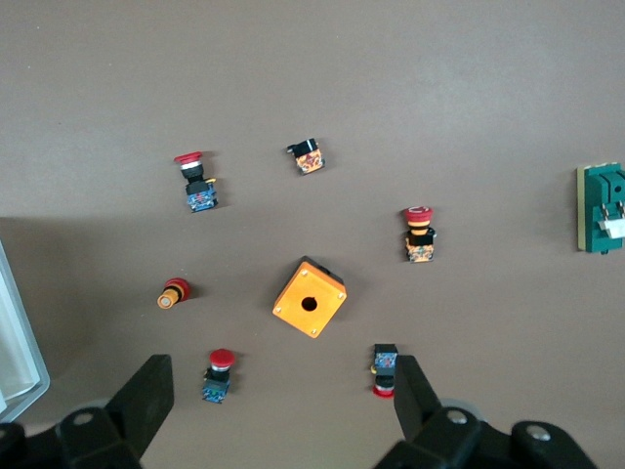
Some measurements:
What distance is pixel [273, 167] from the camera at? roughly 0.530 meters
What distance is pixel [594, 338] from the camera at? roughly 0.589 meters
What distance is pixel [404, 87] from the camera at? roughly 0.503 meters
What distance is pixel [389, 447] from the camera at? roughly 0.643 meters
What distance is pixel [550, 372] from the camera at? roughly 0.604 meters
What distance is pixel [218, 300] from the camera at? roughly 0.579 meters
